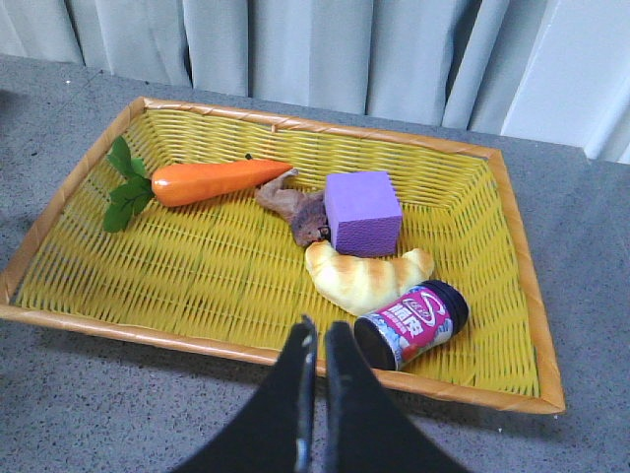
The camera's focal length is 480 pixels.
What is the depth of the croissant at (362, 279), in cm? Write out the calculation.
Physical size ≈ 9.1 cm
Edges: (310, 275), (416, 284)
Size in pixels = √((416 - 310)² + (284 - 275)²) = 106 px
Depth = focal length · physical size / size in pixels = 480 · 9.1 / 106 = 41.2 cm
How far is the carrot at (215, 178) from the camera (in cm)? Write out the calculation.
Physical size ≈ 14.1 cm
Edges: (153, 189), (292, 165)
Size in pixels = √((292 - 153)² + (189 - 165)²) = 141 px
Depth = focal length · physical size / size in pixels = 480 · 14.1 / 141 = 48.0 cm
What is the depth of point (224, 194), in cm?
51.0
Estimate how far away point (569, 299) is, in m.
0.47
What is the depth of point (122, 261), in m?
0.43
